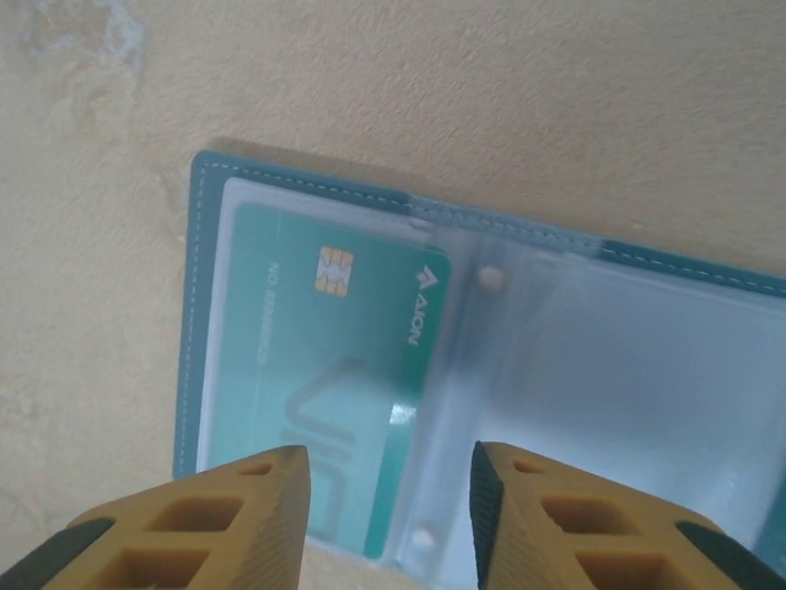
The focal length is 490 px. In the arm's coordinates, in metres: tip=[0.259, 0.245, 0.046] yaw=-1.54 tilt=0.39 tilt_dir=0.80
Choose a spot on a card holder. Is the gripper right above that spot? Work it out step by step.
Card holder: pixel (623, 361)
Going straight down, the gripper lands at: (425, 409)
Error right in the picture ≈ 0.044 m
Error up in the picture ≈ 0.017 m
Picture right, in the arm's axes = (cos(yaw), sin(yaw)) = (cos(-1.54), sin(-1.54)) = (0.031, -1.000)
Picture up, in the arm's axes = (-sin(yaw), cos(yaw)) = (1.000, 0.031)
Move = error right · picture right + error up · picture up = 0.044 · (0.031, -1.000) + 0.017 · (1.000, 0.031) = (0.018, -0.043) m
Target = tip + move = (0.259, 0.245) + (0.018, -0.043) = (0.277, 0.202) m
Distance to move = √(0.018² + (-0.043)²) = 0.047 m
Lined up (within 0.02 m)? 0.047 ≥ 0.02, so no
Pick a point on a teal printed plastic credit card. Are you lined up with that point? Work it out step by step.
Teal printed plastic credit card: pixel (326, 307)
Going straight down, the gripper lands at: (425, 409)
Error right in the picture ≈ -0.025 m
Error up in the picture ≈ 0.025 m
Picture right, in the arm's axes = (cos(yaw), sin(yaw)) = (cos(-1.54), sin(-1.54)) = (0.031, -1.000)
Picture up, in the arm's axes = (-sin(yaw), cos(yaw)) = (1.000, 0.031)
Move = error right · picture right + error up · picture up = -0.025 · (0.031, -1.000) + 0.025 · (1.000, 0.031) = (0.024, 0.026) m
Target = tip + move = (0.259, 0.245) + (0.024, 0.026) = (0.283, 0.271) m
Distance to move = √(0.024² + 0.026²) = 0.035 m
Lined up (within 0.02 m)? 0.035 ≥ 0.02, so no
